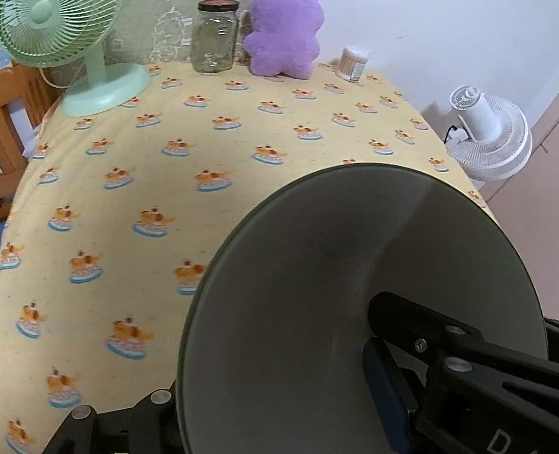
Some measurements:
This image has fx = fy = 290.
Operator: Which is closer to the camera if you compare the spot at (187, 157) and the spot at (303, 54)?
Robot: The spot at (187, 157)
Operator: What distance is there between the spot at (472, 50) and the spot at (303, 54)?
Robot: 56.3 centimetres
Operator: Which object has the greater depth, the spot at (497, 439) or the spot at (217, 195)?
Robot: The spot at (217, 195)
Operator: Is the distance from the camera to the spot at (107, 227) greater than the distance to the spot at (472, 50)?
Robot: No
